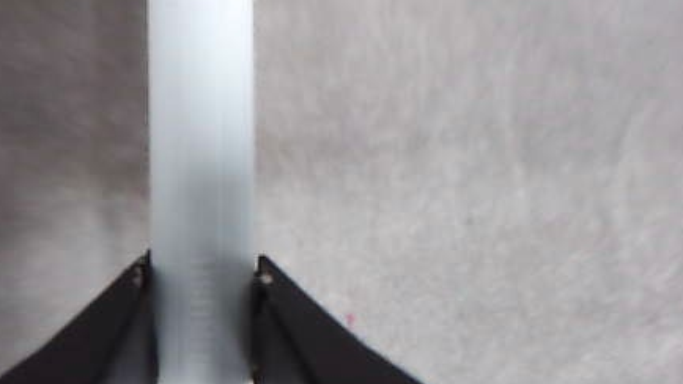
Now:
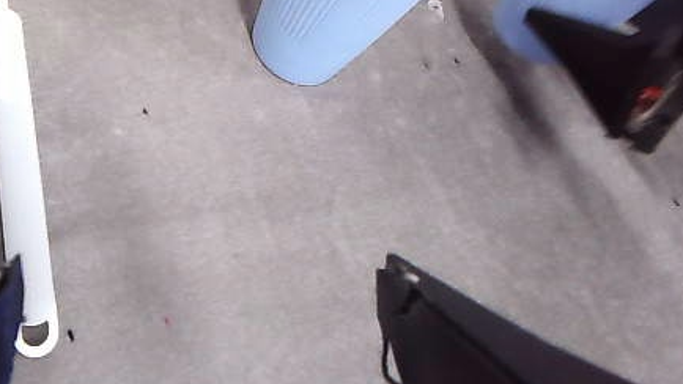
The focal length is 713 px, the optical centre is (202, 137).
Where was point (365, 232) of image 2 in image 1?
[657, 196]
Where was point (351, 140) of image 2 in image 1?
[665, 40]
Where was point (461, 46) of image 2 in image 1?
out of view
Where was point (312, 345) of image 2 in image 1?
[551, 372]
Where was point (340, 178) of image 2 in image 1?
[638, 104]
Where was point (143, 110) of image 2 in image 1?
out of view
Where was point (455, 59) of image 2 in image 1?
out of view
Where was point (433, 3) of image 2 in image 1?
out of view
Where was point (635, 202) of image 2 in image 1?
out of view
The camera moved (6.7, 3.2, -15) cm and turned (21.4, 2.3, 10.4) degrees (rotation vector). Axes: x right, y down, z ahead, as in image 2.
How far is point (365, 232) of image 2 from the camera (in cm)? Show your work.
Match in image 1: (657, 196)
Lens distortion: small
Corrected for the turn = (657, 196) rotated by (-21.4, -2.3, -10.4) degrees = (682, 389)
Disparity in x = 682 − 365 = 317 px
Pixels from centre = 682 − 202 = 480 px
Depth = (focal length × move right − pixels from centre × move ahead) ÷ disparity = (713 × 6.7 − 480 × (-15)) ÷ 317 = (4777.1 − (-7200)) ÷ 317 = 11977.1 ÷ 317 = 37.8 cm
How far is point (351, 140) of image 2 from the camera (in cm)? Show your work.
Match in image 1: (665, 40)
Lens distortion: small
Corrected for the turn = (665, 40) rotated by (-21.4, -2.3, -10.4) degrees = (624, 229)
Disparity in x = 624 − 351 = 273 px
Pixels from centre = 624 − 202 = 422 px
Depth = (focal length × move right − pixels from centre × move ahead) ÷ disparity = (713 × 6.7 − 422 × (-15)) ÷ 273 = (4777.1 − (-6330)) ÷ 273 = 11107.1 ÷ 273 = 40.7 cm
